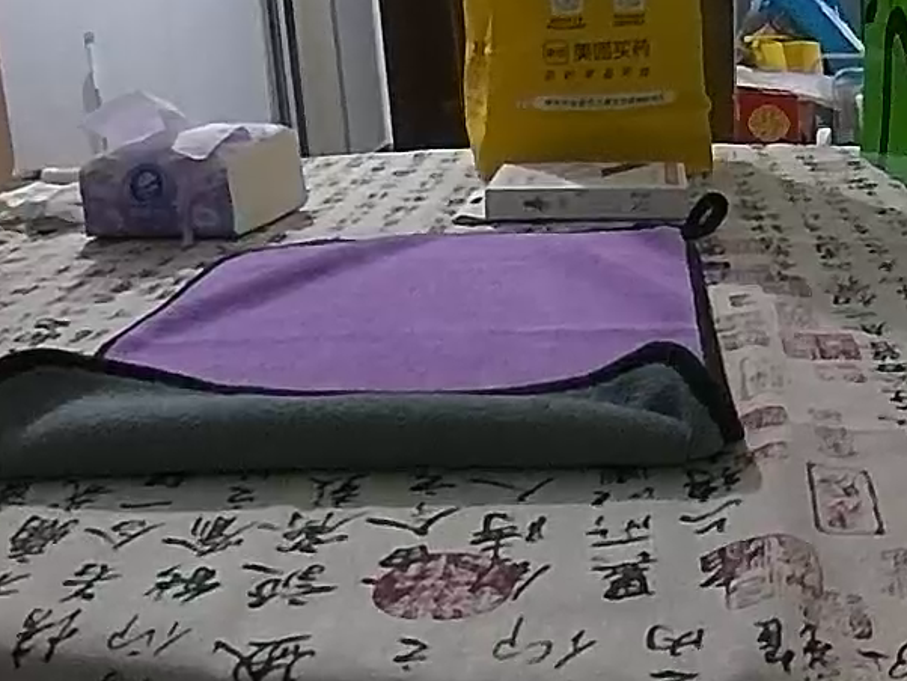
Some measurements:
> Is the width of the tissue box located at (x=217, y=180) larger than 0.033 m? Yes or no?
Yes.
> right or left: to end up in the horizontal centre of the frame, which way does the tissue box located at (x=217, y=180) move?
Right.
